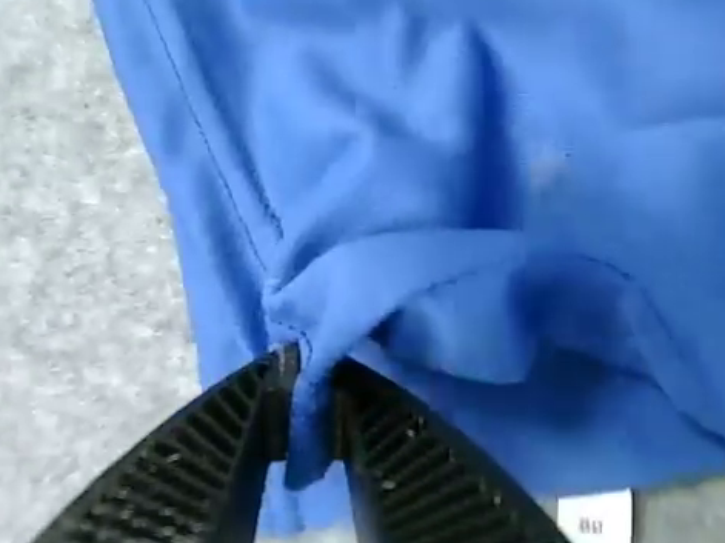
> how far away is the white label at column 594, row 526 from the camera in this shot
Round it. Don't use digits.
Thirteen centimetres.
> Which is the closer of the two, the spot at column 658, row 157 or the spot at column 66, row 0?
The spot at column 658, row 157.
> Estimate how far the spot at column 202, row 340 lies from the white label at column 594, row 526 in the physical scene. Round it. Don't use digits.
Nine centimetres.
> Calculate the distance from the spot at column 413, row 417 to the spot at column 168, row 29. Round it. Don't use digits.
Ten centimetres.
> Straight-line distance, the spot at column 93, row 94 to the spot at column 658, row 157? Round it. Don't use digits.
Thirteen centimetres.
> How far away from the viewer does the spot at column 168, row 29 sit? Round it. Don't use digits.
Fifteen centimetres.
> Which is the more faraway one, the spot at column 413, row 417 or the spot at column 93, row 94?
The spot at column 93, row 94.
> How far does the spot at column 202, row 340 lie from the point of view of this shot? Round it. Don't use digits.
Fifteen centimetres.
